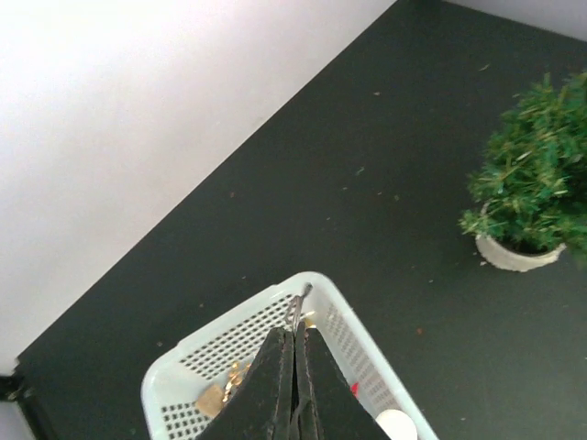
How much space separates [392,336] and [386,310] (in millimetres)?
38

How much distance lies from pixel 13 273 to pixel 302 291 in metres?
0.426

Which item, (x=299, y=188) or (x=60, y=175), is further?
(x=299, y=188)

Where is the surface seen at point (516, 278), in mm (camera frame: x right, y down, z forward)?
(313, 78, 505)

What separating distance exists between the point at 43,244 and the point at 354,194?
491 mm

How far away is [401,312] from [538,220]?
0.754 ft

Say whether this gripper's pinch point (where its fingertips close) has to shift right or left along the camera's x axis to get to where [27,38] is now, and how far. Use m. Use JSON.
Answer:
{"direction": "left", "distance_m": 0.289}

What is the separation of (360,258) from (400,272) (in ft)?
0.206

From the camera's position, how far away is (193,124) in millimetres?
611

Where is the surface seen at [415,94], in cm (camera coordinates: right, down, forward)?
(23.3, -24.8, 69.5)

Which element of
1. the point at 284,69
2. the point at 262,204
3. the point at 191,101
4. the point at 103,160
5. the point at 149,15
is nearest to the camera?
the point at 149,15

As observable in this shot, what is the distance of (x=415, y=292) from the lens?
0.522 m

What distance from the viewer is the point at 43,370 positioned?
1.912 feet

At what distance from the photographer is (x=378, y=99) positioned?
0.708 metres

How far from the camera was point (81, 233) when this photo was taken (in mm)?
567

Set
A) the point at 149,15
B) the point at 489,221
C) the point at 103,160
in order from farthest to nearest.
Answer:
the point at 103,160 > the point at 149,15 > the point at 489,221

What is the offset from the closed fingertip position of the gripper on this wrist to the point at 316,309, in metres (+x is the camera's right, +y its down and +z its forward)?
(0.030, 0.085, 0.397)

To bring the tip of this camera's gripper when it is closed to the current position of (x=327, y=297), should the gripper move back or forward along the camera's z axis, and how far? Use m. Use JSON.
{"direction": "forward", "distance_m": 0.347}

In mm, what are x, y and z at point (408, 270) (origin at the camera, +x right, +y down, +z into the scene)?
(170, 72, 539)

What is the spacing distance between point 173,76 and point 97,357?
1.503ft

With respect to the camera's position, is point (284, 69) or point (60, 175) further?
point (284, 69)

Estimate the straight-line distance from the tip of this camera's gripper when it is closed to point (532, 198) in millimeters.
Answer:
325

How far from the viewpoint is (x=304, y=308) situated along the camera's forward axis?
19.45 inches

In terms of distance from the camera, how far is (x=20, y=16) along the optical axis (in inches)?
14.67

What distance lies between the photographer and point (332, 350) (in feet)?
1.683

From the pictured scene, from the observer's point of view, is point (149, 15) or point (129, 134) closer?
point (149, 15)

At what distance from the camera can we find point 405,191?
60.2 centimetres
